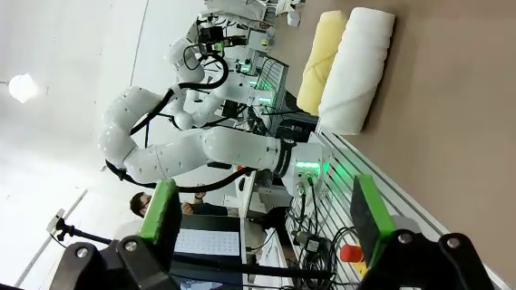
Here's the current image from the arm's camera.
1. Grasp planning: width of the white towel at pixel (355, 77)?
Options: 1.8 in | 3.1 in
3.1 in
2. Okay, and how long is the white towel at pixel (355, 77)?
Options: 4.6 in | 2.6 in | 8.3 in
8.3 in
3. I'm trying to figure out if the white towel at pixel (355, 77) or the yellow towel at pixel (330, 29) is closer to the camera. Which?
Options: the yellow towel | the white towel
the white towel
